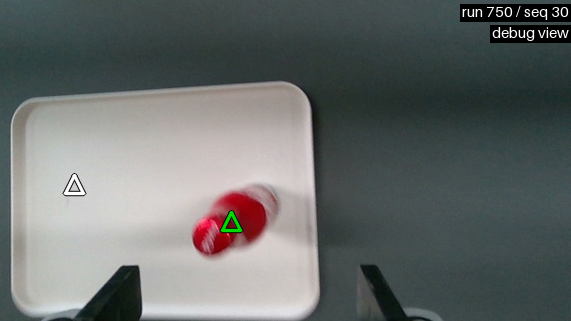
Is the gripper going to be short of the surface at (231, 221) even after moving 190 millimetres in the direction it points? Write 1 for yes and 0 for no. 0
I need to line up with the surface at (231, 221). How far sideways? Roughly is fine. left by 18 millimetres
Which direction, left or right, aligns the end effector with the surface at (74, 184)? left
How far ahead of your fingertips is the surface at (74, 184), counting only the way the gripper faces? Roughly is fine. 296 millimetres
